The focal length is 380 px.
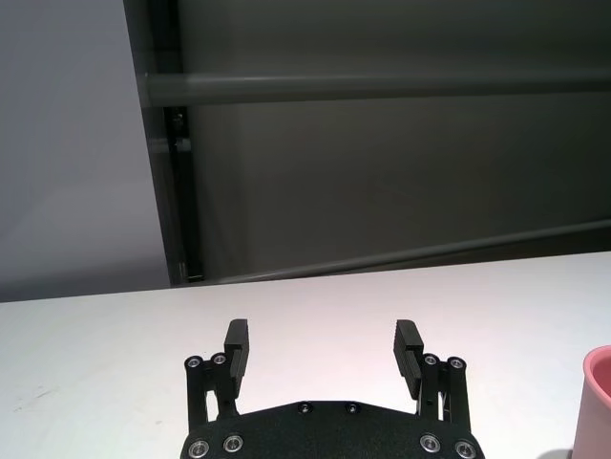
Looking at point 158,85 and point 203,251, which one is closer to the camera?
point 158,85

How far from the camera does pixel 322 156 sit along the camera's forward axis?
882 millimetres

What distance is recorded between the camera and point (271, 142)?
841mm

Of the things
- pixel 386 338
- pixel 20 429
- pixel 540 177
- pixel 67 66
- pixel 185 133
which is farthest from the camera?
pixel 540 177

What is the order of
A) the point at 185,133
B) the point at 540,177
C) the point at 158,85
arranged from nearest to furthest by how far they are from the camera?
the point at 158,85 < the point at 185,133 < the point at 540,177

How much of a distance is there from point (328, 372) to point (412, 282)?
0.186 meters

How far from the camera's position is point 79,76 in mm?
401

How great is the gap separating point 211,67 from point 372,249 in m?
0.597

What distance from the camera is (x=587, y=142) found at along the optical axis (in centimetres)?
109.1

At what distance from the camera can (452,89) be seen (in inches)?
27.12

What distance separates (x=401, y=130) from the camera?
3.013 ft

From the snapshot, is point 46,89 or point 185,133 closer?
point 46,89

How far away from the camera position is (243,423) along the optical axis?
0.346ft

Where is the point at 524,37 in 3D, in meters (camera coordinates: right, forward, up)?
(0.561, 0.935, 0.482)

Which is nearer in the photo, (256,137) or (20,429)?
(20,429)

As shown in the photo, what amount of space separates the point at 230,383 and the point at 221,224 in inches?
30.08

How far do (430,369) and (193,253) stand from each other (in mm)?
827

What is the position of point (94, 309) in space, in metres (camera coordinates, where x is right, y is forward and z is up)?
(-0.229, 0.410, -0.089)

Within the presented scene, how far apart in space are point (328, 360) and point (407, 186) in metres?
0.738

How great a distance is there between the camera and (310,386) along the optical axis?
0.967 feet

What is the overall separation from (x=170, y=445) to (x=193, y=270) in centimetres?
70.4

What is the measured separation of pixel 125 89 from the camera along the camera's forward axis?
415 millimetres

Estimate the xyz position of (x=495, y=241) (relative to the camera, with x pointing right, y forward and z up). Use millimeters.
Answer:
(457, 879, -30)
